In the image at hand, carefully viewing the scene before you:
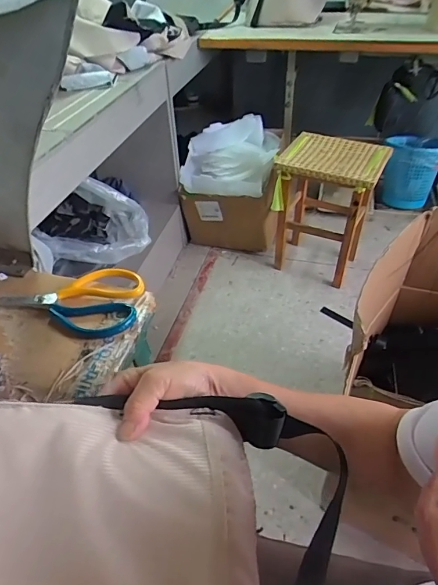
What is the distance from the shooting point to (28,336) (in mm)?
485

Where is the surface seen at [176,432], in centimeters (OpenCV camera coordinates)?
(-3.5, 11.6, 35.0)

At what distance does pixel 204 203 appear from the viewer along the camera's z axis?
172.8 cm

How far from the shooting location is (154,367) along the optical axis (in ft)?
1.234

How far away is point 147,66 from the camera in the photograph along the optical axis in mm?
1397

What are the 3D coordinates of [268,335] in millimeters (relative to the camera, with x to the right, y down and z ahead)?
(181, 156, 1537)

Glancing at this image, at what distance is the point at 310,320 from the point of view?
157.6 cm

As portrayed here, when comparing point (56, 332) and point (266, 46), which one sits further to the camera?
point (266, 46)

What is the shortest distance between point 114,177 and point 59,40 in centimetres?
143.2

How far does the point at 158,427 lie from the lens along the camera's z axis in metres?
0.352

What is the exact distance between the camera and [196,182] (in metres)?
1.683

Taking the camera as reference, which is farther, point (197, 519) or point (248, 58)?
point (248, 58)

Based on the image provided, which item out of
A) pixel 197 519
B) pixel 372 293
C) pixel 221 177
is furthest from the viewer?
pixel 221 177

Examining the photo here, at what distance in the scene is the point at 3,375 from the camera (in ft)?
1.455

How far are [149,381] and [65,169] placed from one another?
39.38 inches

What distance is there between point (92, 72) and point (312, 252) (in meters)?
1.098

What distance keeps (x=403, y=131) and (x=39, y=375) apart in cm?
204.3

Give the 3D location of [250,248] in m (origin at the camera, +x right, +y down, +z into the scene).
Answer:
(0.141, -0.202, 1.913)

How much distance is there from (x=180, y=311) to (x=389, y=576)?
1.279 meters

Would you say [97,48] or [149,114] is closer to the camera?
[97,48]

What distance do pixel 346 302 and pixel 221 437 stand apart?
4.462ft

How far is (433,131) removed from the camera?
6.538ft

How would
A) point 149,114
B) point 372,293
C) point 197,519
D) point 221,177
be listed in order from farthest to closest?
point 221,177 → point 149,114 → point 372,293 → point 197,519
